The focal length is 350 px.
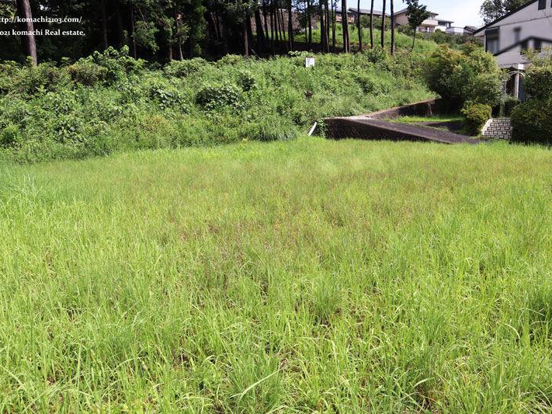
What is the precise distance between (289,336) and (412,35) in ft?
235

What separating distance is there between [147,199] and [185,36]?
90.6 ft

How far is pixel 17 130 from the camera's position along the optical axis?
9.44 metres

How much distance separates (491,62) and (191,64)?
53.4 feet

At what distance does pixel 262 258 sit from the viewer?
9.05 ft

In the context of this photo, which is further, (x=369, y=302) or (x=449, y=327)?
(x=369, y=302)

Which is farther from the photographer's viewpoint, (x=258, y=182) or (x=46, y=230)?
(x=258, y=182)

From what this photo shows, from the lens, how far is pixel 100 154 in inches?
367

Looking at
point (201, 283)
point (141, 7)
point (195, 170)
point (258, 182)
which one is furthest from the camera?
point (141, 7)

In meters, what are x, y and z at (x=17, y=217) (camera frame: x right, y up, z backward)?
(-2.81, -0.12, -3.80)

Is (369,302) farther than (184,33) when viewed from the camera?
No

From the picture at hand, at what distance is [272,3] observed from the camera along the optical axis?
39344 mm

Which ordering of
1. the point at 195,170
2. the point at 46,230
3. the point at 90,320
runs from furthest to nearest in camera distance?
1. the point at 195,170
2. the point at 46,230
3. the point at 90,320

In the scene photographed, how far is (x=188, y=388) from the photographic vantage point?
1559mm

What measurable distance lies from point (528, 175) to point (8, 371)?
6259 mm

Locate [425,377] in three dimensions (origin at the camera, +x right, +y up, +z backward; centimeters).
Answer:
(69, -79, -161)

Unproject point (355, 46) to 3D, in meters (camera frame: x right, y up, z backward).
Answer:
(10.06, 20.44, -44.43)

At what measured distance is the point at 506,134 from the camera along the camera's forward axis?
44.2ft

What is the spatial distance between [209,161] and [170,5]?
24612 millimetres

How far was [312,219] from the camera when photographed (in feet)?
12.3

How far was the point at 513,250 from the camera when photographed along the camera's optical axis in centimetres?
271

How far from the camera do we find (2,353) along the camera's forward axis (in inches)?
68.0

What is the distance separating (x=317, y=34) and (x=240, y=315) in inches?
2357
